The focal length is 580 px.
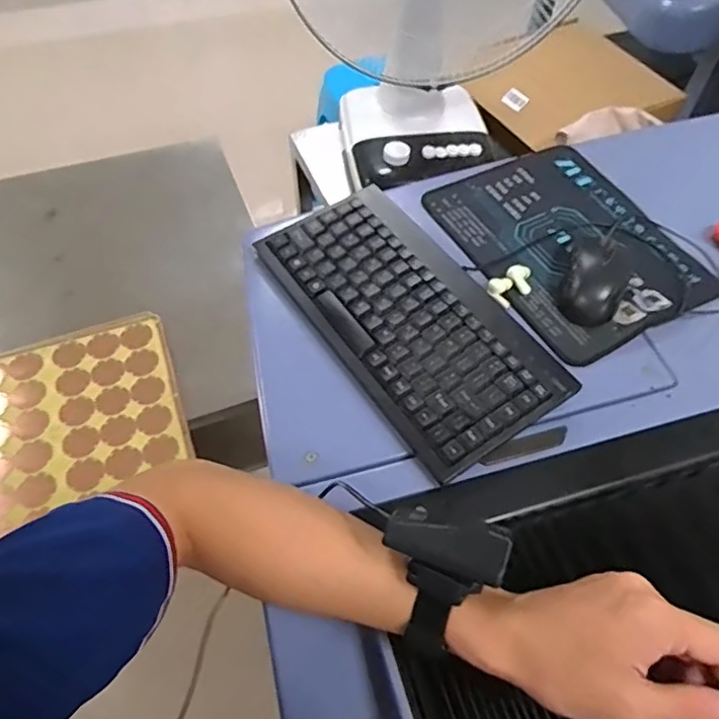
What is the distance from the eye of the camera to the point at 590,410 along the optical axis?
493 millimetres

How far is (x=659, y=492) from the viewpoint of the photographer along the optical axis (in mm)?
469

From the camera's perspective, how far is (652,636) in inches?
11.78

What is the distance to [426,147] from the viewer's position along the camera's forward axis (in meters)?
1.002

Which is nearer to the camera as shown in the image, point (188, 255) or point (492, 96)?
point (188, 255)

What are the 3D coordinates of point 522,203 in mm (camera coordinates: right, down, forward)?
(177, -170, 632)

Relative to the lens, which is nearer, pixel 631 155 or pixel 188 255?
pixel 631 155

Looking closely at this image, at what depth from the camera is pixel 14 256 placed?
916 mm

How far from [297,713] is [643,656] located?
23.2cm

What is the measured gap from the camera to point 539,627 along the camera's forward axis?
1.054ft

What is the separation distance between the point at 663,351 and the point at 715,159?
0.326 metres

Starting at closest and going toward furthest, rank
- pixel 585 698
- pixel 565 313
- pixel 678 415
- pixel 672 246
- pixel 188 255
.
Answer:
pixel 585 698, pixel 678 415, pixel 565 313, pixel 672 246, pixel 188 255

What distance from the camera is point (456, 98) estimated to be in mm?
1078

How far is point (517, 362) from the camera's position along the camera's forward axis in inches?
19.11

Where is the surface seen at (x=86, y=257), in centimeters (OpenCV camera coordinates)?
(-44.0, -16.4, 93.7)

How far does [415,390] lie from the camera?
0.474 metres

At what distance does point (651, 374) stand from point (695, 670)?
0.268 meters

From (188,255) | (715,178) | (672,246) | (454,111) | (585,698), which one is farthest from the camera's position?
(454,111)

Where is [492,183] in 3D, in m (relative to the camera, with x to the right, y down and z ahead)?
(0.148, -0.196, 0.648)

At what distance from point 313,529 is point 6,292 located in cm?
75.9

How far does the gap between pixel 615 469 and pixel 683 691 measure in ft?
0.654

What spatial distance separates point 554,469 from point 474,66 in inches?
31.84
